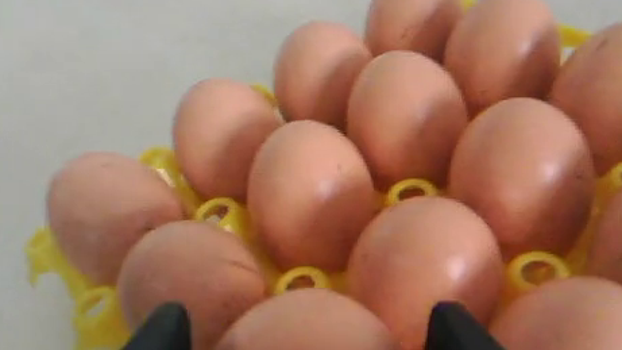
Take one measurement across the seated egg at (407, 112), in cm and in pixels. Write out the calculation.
Physical size ≈ 4.4 cm
Opposite edges: (407, 52), (407, 177)
Size in pixels = 177 - 52 = 125 px
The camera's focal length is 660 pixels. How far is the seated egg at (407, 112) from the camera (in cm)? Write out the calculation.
Depth = focal length * physical size / size in pixels = 660 * 4.4 / 125 = 23.2 cm
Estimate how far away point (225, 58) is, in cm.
39.9
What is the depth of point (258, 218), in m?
0.21
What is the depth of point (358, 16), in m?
0.41
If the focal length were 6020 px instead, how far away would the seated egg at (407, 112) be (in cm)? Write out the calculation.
Depth = focal length * physical size / size in pixels = 6020 * 4.4 / 125 = 211.9 cm
